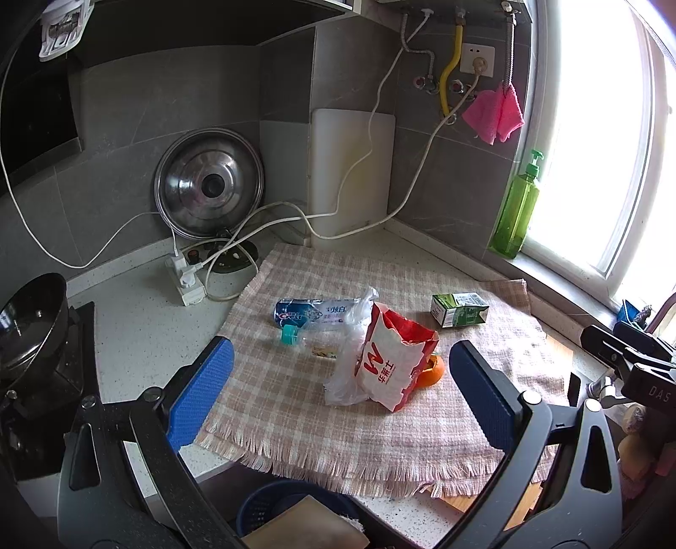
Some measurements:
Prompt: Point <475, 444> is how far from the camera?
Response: Its depth is about 26.3 cm.

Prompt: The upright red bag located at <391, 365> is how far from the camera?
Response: Its depth is about 29.8 cm.

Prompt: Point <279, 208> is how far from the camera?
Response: Its depth is about 69.6 cm.

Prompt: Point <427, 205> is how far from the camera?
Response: Its depth is about 68.3 cm.

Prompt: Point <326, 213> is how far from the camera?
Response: Its depth is about 56.6 cm.

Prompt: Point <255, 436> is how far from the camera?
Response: Its depth is about 28.4 cm.

